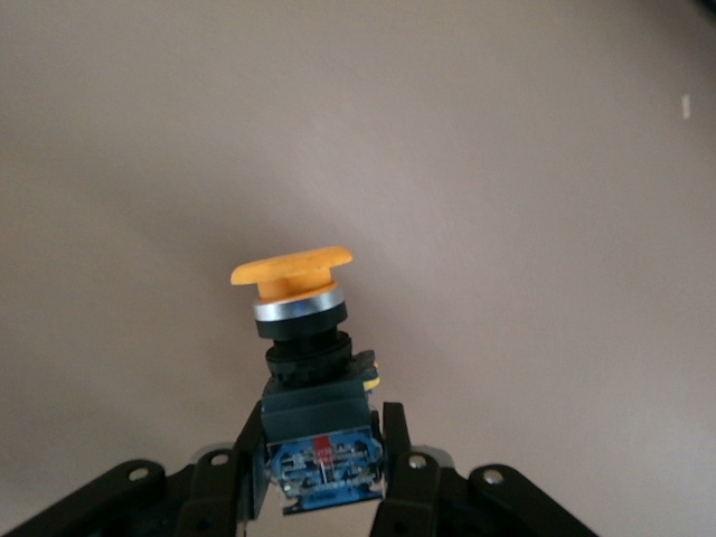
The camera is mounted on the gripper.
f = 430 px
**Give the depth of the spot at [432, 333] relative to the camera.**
33.5 centimeters

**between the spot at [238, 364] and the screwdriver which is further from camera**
I don't see any screwdriver in this image.

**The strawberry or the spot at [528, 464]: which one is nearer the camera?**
No strawberry in view, so I can't say.

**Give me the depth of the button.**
13.4 centimeters

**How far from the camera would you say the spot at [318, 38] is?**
30.1 centimeters

